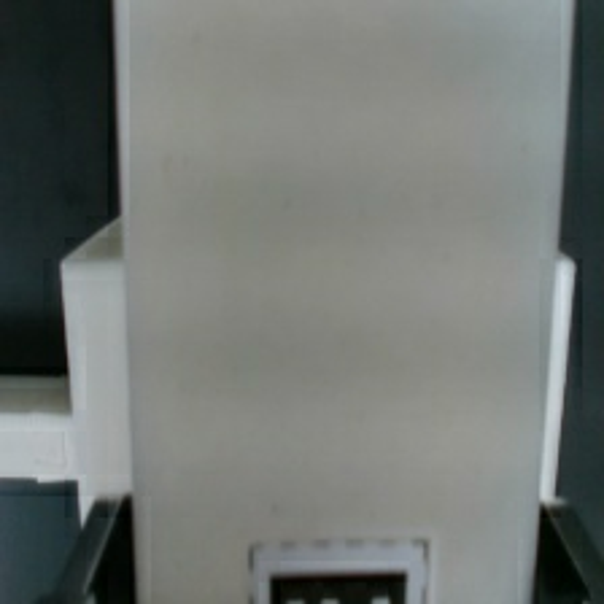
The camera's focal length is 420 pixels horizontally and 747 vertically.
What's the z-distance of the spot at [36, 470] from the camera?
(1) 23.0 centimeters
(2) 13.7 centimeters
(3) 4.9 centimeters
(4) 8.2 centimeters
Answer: (1)
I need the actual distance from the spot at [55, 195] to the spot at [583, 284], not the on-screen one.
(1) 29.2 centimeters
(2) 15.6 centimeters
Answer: (1)
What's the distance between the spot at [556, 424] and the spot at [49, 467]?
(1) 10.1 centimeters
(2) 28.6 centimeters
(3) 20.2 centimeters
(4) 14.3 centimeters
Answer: (2)
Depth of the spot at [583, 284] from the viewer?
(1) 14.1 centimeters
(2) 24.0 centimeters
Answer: (2)
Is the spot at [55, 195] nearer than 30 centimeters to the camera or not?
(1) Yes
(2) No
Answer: (1)
